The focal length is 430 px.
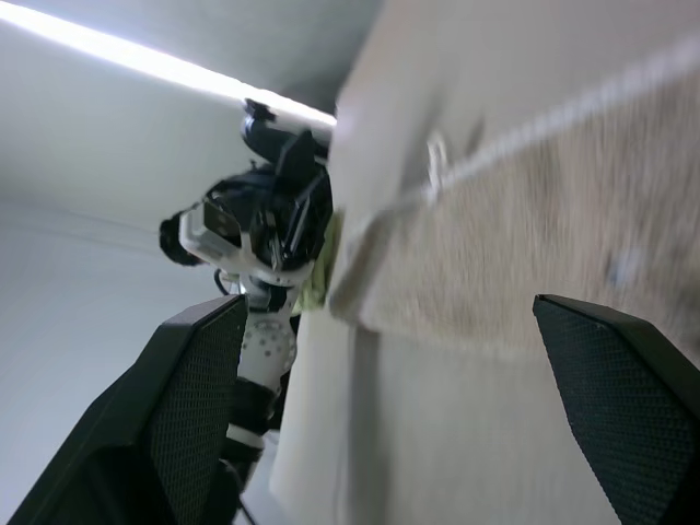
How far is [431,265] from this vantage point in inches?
10.35

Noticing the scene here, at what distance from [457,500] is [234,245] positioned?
204 mm

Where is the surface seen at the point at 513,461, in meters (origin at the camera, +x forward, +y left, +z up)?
(0.171, -0.068, -0.079)

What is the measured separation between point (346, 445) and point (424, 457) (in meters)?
0.126

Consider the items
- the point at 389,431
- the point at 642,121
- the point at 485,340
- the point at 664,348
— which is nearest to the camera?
the point at 664,348

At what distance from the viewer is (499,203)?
212 millimetres

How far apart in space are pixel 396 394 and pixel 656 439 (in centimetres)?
22.4

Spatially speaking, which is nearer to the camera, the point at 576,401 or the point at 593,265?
the point at 576,401

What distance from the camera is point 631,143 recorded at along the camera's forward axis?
0.485 ft

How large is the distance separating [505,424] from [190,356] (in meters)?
0.152

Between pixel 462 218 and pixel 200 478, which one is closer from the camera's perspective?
pixel 200 478

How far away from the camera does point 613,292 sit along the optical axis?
137 millimetres

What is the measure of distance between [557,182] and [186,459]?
0.558 ft

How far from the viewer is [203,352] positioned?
7.6cm

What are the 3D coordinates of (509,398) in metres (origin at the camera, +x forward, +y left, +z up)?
(0.180, -0.069, -0.056)

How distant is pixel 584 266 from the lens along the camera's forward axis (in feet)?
0.494

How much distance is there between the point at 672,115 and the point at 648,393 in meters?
0.116

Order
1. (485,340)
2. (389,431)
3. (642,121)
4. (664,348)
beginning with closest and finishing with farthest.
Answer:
1. (664,348)
2. (642,121)
3. (485,340)
4. (389,431)

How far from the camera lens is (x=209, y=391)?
78mm

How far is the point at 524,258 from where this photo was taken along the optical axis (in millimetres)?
183

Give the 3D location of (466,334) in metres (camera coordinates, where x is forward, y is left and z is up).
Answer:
(0.216, -0.062, -0.035)

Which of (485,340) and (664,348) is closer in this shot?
(664,348)

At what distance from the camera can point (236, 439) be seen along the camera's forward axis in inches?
14.37
